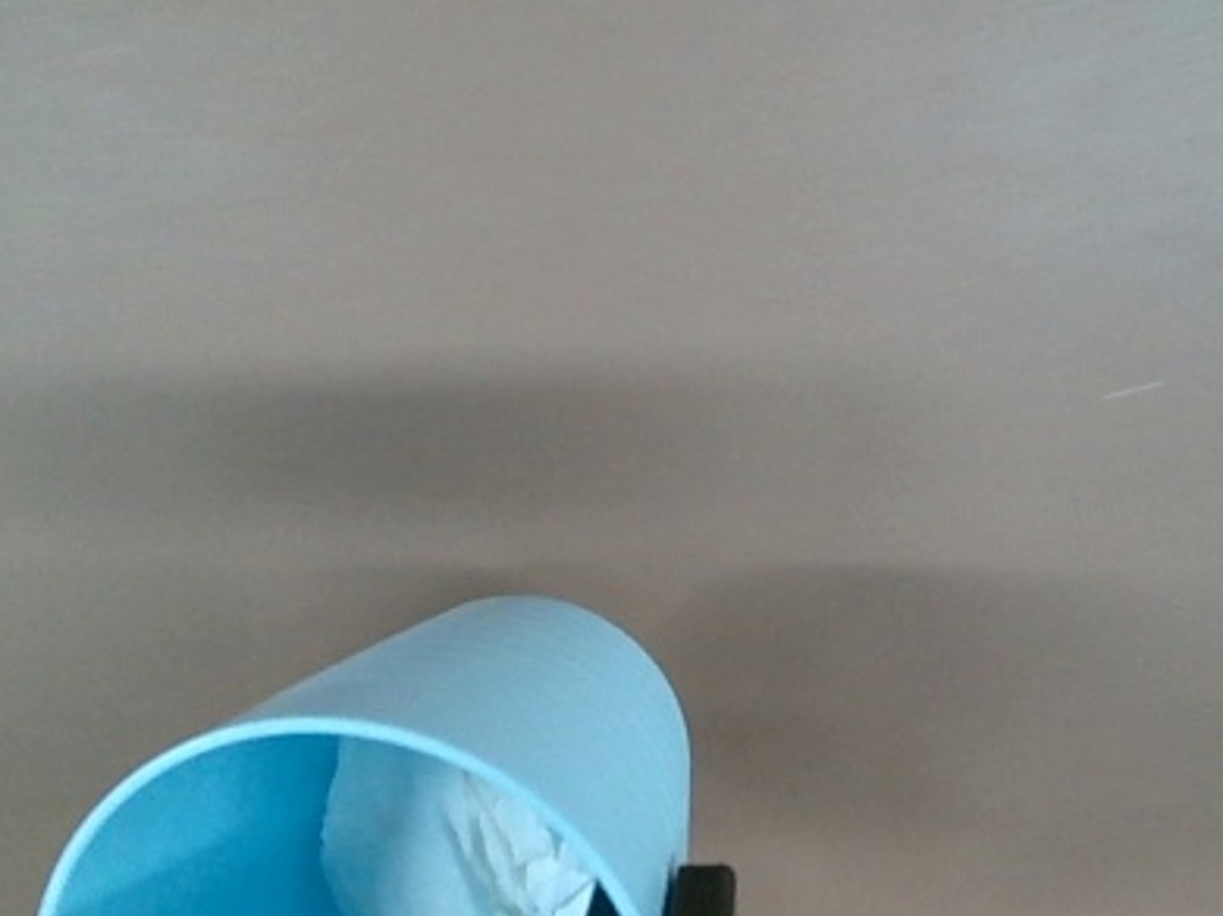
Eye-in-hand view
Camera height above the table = 10.4 inches
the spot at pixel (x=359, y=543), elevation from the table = 0.0 inches
